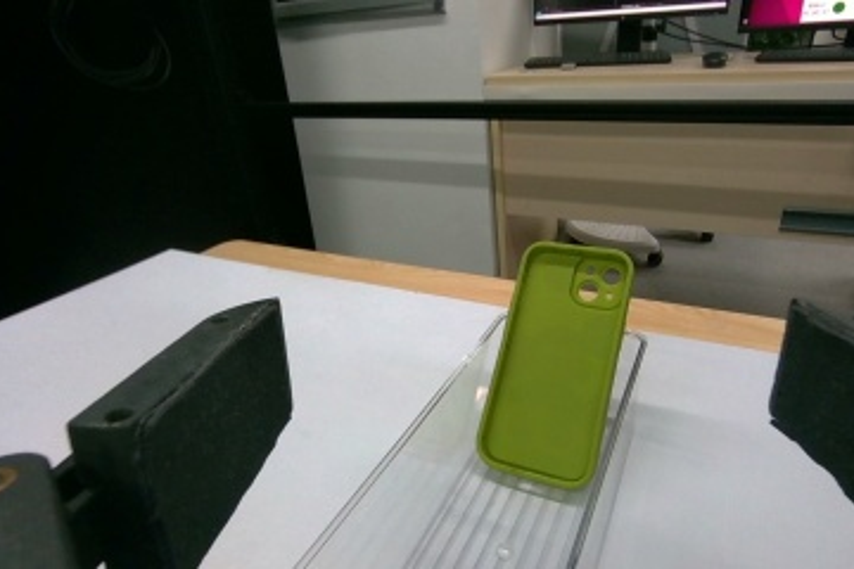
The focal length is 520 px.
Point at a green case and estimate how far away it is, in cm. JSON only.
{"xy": [551, 385], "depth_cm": 32.8}
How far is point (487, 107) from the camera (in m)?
1.183
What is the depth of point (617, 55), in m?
1.586
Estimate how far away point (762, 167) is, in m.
1.284
